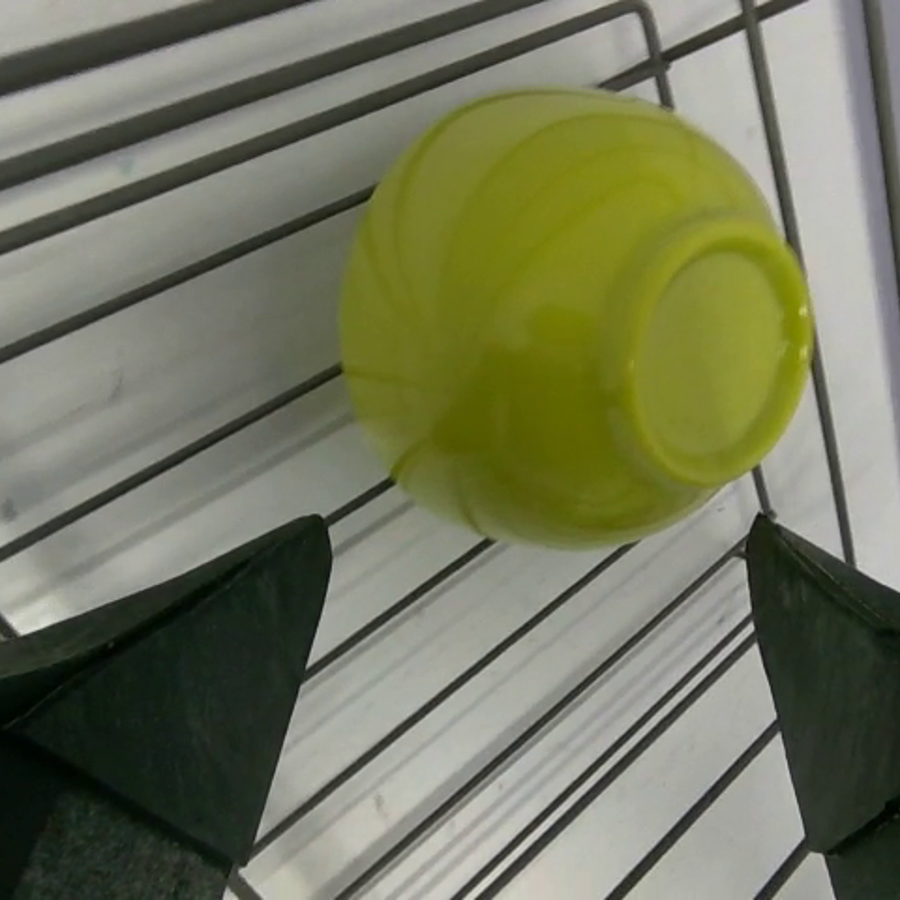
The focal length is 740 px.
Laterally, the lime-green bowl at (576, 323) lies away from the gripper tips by 0.8 cm to the right.
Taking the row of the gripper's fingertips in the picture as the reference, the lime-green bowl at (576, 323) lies above it.
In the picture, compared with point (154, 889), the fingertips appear higher.
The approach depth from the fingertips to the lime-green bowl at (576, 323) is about 1.5 cm.
